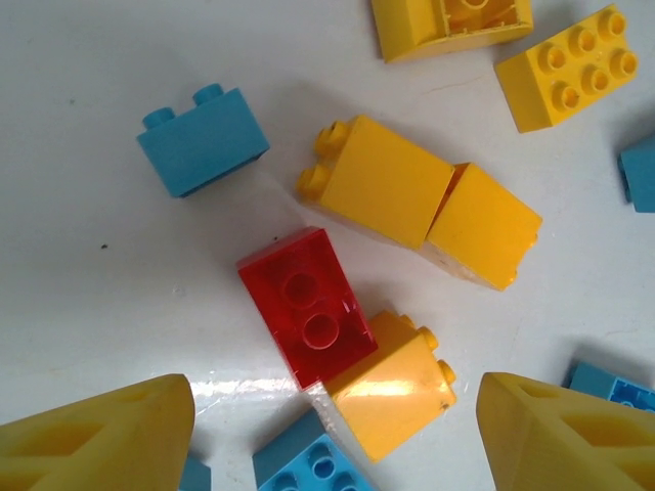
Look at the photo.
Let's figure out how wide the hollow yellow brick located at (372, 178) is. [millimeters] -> That'd be about 30 mm.
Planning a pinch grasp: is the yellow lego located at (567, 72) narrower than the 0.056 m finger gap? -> Yes
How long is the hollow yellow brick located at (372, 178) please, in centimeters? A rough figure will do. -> 5 cm end to end.
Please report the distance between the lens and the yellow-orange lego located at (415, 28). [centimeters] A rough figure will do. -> It's about 14 cm away.
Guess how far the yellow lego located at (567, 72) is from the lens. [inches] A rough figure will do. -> It's about 6 in away.
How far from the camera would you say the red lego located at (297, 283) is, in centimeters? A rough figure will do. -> I'd say 13 cm.
